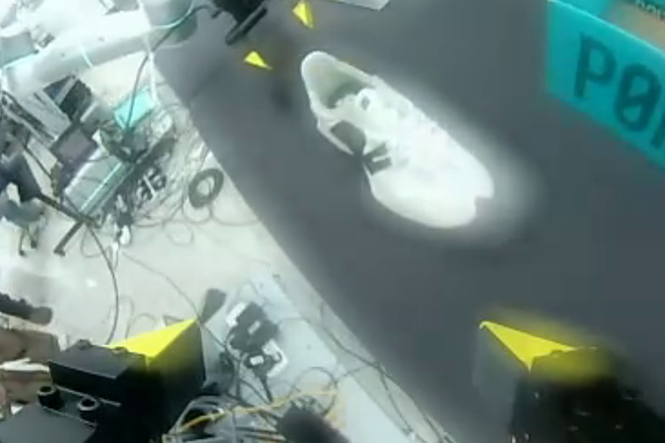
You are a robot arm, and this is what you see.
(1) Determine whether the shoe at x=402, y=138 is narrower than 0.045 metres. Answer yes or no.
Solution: No.
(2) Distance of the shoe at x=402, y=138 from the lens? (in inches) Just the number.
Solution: 16.4
